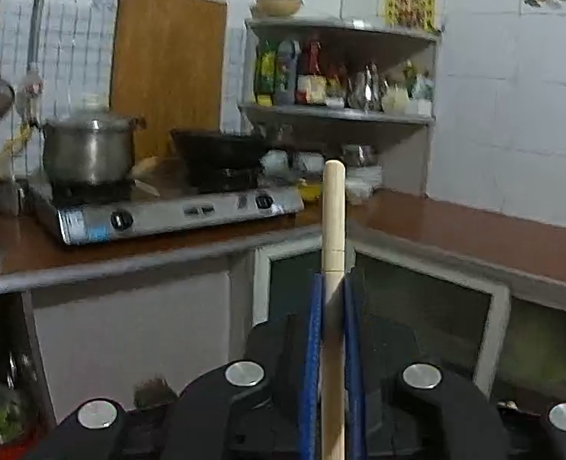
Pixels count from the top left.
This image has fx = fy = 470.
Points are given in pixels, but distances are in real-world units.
(1) Kindly provide the distance between the spot at pixel x=350, y=12 and the spot at pixel x=551, y=181.
Solution: 1.17 m
(2) Kindly provide the distance between the spot at pixel x=522, y=209 and the spot at pixel x=316, y=7.
Solution: 1.22 m
(3) Kindly provide the distance between the spot at pixel x=325, y=89 and the spot at pixel x=532, y=61.
Solution: 0.77 m
(4) What's the distance from my viewpoint to the spot at pixel x=325, y=89?
Solution: 1.69 m
(5) Could you estimate how far the spot at pixel x=316, y=7 is from the camera?
Solution: 1.91 m
(6) Depth reading at the spot at pixel x=475, y=304?
Solution: 1.12 m
(7) Looking at this photo, what's the depth of the spot at pixel x=350, y=12?
Solution: 1.96 m
(8) So how far away from us is the spot at pixel x=551, y=181 in this picture?
Solution: 1.44 m
